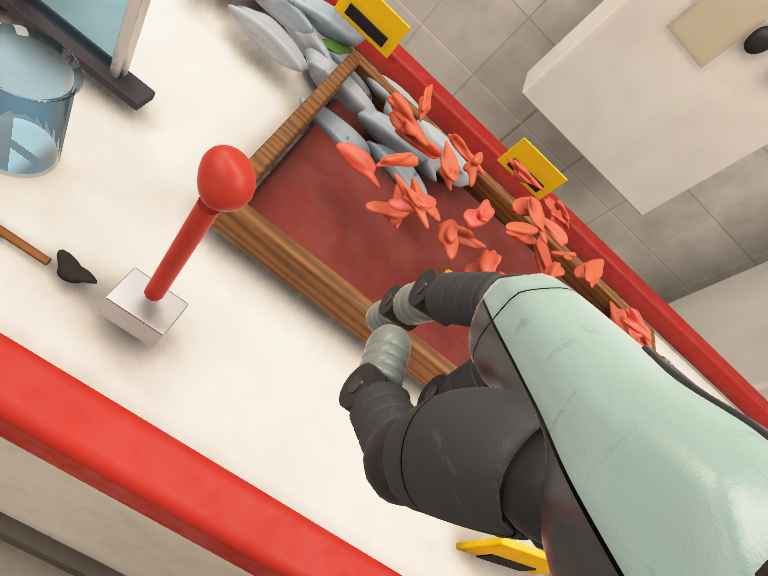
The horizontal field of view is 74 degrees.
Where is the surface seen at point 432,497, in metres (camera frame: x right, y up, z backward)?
(0.010, -0.044, -0.106)

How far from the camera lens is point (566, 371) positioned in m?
0.096

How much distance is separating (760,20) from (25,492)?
6.916 ft

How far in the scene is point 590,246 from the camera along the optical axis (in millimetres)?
1296

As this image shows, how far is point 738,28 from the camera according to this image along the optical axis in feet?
4.933

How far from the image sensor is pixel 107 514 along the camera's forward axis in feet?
2.414

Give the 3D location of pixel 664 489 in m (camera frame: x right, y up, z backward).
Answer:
(0.038, -0.028, -0.069)

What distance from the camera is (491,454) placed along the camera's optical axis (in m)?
0.094

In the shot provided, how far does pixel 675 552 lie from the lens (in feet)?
0.211

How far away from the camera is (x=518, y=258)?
1093mm

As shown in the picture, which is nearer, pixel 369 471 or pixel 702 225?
pixel 369 471

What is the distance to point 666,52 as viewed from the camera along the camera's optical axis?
63.21 inches

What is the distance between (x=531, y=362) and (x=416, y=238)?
0.816 metres

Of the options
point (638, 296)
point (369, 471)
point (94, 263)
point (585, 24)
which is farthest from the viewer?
point (585, 24)

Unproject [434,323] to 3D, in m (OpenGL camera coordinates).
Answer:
(0.084, -0.059, -0.842)

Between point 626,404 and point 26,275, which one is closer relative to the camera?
point 626,404

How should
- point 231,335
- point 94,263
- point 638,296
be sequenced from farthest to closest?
1. point 638,296
2. point 231,335
3. point 94,263

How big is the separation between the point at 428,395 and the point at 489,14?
2157 millimetres

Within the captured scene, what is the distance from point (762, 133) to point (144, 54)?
186.1 cm

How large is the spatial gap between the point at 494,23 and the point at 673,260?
141.5 centimetres

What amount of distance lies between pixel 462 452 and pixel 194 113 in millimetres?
808

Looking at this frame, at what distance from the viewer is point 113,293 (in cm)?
53.0

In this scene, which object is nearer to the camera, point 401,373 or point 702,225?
point 401,373
